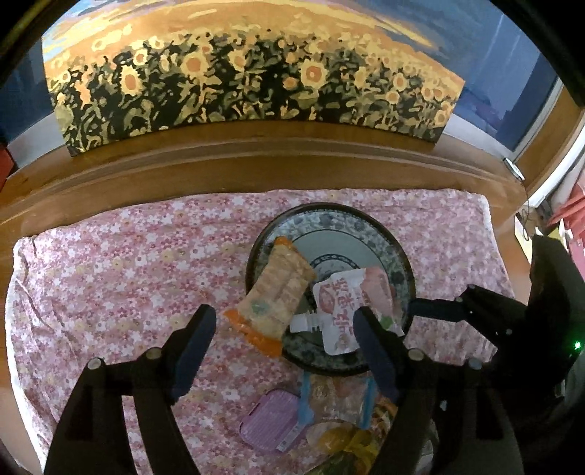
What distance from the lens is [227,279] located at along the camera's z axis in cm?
20.2

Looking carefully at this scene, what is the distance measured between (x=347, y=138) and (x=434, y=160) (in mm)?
142

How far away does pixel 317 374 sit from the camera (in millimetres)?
162

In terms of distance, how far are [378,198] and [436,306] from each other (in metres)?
0.15

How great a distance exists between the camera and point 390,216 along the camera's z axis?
0.25m

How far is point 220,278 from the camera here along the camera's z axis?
0.20m

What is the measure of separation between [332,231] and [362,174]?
7.8cm

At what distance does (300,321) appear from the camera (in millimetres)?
179

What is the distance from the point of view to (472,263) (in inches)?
10.03

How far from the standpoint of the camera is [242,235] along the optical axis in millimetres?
220

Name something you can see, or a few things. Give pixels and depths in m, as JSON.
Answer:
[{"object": "blue-patterned plate", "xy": [380, 234], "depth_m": 0.238}, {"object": "pink-and-white spouted pouch", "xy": [347, 303], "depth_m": 0.175}, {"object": "orange-ended cracker pack", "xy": [274, 292], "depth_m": 0.170}, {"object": "wooden headboard", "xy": [256, 164], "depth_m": 0.201}, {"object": "lilac box", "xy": [272, 420], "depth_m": 0.136}]

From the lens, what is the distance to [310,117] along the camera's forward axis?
0.21 meters

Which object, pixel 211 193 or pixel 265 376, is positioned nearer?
pixel 265 376

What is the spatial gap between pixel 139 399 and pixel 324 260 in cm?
20.2

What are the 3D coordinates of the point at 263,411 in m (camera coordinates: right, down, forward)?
(-0.015, 0.126, 0.139)

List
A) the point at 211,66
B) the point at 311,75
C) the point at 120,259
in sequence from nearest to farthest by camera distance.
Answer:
the point at 211,66 < the point at 311,75 < the point at 120,259

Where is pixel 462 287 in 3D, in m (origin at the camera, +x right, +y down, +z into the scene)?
(0.250, 0.054, 0.232)

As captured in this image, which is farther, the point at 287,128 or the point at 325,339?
the point at 287,128
